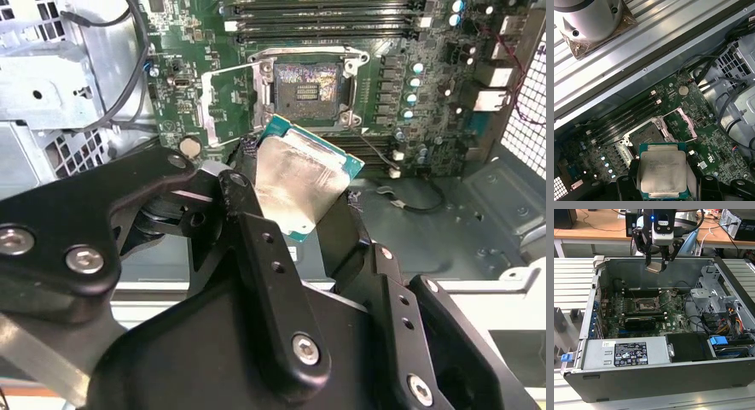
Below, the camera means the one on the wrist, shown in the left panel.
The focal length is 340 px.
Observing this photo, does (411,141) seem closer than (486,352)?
No

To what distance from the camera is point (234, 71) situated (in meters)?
0.293

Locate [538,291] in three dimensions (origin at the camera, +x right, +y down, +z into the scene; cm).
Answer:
(18.4, 6.1, 23.1)

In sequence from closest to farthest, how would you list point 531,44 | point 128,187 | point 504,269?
point 128,187 → point 504,269 → point 531,44

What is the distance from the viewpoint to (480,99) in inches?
10.75

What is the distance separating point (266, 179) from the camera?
145 mm

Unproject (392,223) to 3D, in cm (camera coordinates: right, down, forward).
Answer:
(10.8, 1.8, 30.0)

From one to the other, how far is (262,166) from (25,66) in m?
0.187

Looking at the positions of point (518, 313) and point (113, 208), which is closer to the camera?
point (113, 208)

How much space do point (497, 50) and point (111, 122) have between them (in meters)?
0.347

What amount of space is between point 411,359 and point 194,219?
2.85 inches

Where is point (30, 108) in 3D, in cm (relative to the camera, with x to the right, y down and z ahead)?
(-16.7, -6.6, 23.2)

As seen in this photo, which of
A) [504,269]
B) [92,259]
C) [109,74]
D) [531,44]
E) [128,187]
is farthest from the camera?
[109,74]

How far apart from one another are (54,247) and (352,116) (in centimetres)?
29.1

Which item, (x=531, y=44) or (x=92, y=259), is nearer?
(x=92, y=259)

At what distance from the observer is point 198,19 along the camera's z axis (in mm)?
271

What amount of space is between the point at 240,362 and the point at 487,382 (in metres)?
0.064

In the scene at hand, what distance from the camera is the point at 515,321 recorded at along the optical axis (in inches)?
9.59

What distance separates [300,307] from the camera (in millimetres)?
71

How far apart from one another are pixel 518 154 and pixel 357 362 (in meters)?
0.271

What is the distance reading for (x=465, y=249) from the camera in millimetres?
265

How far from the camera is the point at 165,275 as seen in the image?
0.796 feet

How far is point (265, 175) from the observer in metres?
0.144
